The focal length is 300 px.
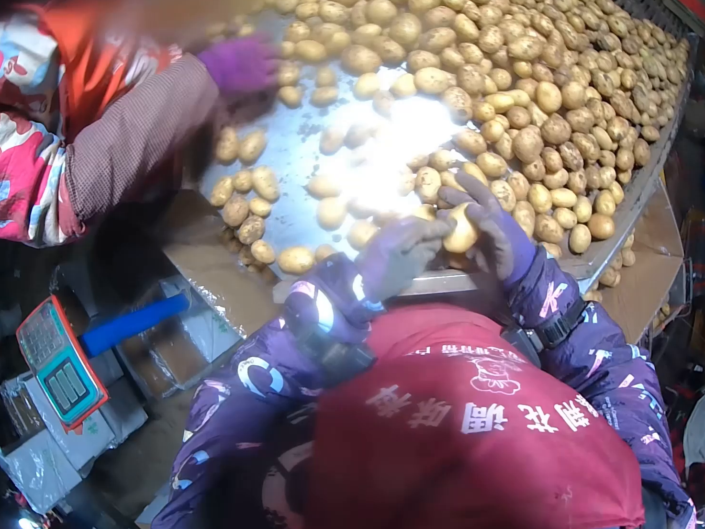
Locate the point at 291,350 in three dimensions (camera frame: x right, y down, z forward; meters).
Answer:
(-0.064, 0.090, 0.297)

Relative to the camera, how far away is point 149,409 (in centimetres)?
100.9

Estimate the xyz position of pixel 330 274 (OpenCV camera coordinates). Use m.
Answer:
(-0.025, 0.012, 0.336)

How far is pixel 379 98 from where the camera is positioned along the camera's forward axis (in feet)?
1.38

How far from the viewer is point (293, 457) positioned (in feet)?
0.48

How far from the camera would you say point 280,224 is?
0.47 m

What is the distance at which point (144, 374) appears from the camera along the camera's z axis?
39.66 inches

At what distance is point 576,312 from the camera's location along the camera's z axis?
26.6cm

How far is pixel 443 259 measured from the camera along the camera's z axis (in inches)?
16.44

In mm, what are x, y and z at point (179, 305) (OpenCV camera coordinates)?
(-537, 125, 797)

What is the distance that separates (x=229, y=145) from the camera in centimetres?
42.1

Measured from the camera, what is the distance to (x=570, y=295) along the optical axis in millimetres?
270
